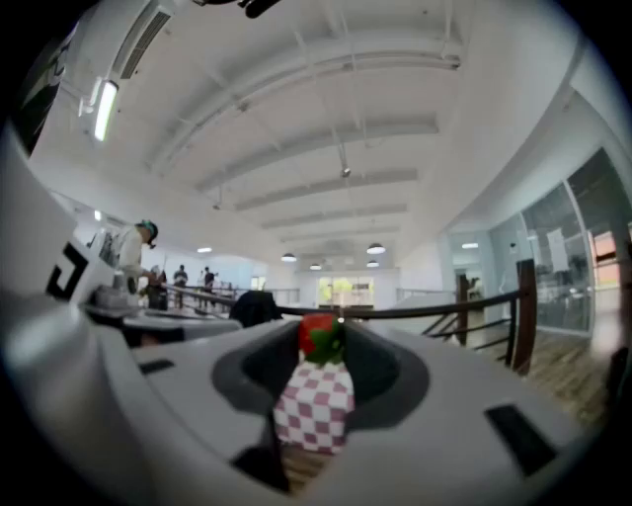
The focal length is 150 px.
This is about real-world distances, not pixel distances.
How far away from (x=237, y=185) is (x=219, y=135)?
1632 mm

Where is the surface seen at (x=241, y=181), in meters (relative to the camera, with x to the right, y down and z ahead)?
(-2.040, -1.791, 3.424)

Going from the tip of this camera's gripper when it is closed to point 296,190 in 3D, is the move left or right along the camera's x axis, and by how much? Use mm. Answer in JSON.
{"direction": "left", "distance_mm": 629}

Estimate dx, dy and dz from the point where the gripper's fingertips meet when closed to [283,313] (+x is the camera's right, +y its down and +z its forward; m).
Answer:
(-0.310, 0.514, 1.134)

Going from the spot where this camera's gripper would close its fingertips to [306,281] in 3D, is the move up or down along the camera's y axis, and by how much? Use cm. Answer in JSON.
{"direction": "down", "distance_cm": 142.0}

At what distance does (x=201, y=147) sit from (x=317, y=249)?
5515 mm

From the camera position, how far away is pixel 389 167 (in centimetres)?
296.1

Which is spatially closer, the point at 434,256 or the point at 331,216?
the point at 434,256

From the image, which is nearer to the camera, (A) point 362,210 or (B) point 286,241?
(A) point 362,210

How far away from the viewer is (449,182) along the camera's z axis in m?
1.839

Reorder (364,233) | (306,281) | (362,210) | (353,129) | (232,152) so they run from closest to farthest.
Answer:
(353,129) → (232,152) → (362,210) → (364,233) → (306,281)

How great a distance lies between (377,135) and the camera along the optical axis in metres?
1.972

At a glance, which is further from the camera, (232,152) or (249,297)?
(232,152)

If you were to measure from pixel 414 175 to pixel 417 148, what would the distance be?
851 millimetres

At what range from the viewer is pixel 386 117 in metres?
1.759

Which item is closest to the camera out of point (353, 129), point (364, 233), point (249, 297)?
point (249, 297)

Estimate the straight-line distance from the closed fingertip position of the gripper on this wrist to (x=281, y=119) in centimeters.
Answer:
288.0

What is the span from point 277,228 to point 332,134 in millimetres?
4127

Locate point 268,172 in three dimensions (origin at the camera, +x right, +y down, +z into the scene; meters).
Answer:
(-1.226, -1.846, 3.207)

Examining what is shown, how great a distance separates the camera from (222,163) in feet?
8.818

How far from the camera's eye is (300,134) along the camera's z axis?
2249mm

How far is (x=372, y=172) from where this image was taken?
3187mm

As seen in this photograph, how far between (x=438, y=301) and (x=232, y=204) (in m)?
5.948

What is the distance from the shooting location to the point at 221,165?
107.60 inches

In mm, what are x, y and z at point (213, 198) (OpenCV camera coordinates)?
(-3122, -1529, 3723)

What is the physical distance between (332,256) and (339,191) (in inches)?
139.24

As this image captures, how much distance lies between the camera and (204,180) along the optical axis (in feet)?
10.023
